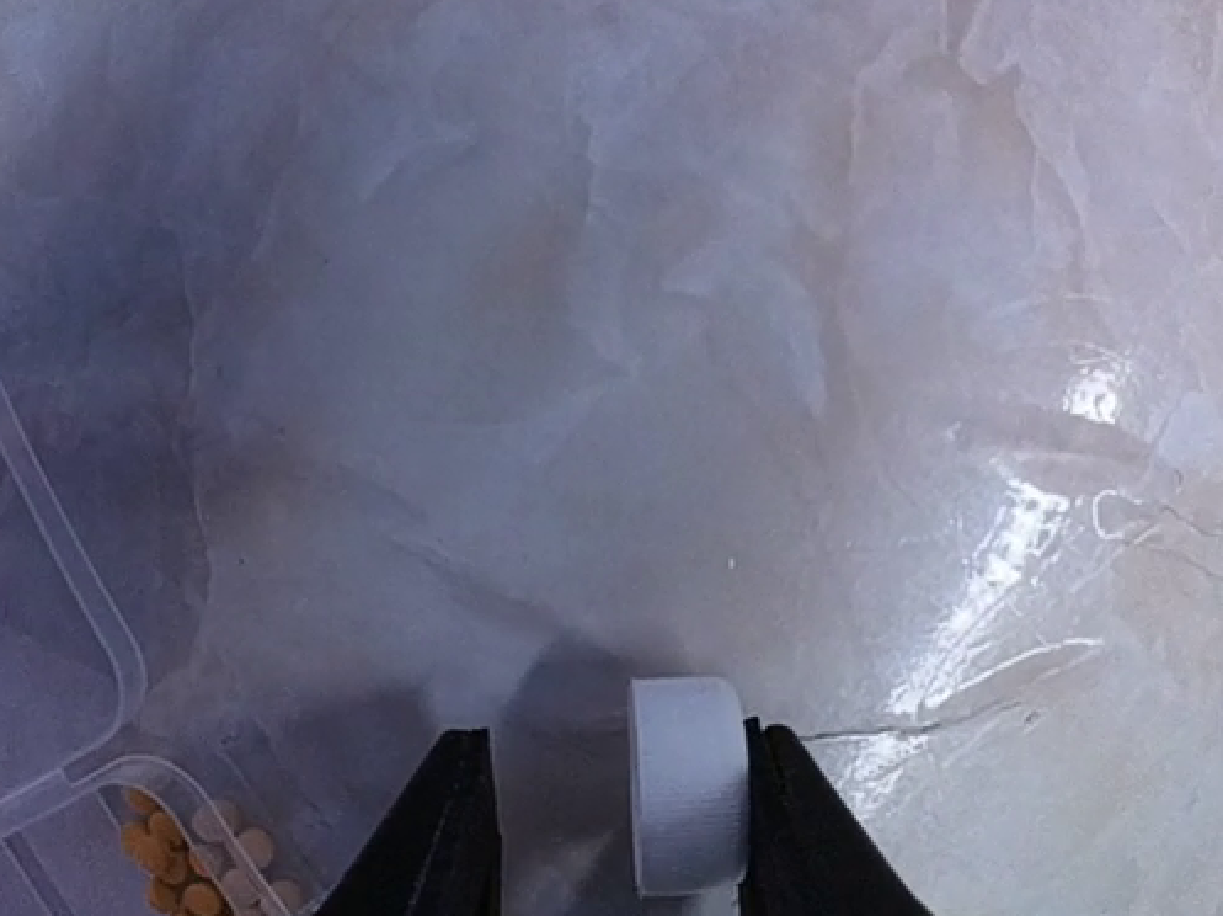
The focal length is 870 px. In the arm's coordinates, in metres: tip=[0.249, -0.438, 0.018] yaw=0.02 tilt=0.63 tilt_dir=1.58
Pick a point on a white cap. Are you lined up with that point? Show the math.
White cap: at (687, 725)
Where the gripper would land if it went straight down: (616, 764)
Gap right in the image ≈ 0.008 m
Gap up in the image ≈ 0.006 m
Image right, in the arm's axes = (cos(yaw), sin(yaw)) = (cos(0.02), sin(0.02)) = (1.000, 0.020)
Image up, in the arm's axes = (-sin(yaw), cos(yaw)) = (-0.020, 1.000)
Move = gap right × image right + gap up × image up = 0.008 × (1.000, 0.020) + 0.006 × (-0.020, 1.000) = (0.008, 0.006) m
Target = tip + move = (0.249, -0.438) + (0.008, 0.006) = (0.257, -0.432) m
Length of the move = √(0.008² + 0.006²) = 0.010 m
Lined up (within 0.02 m)? 0.010 < 0.02, so yes
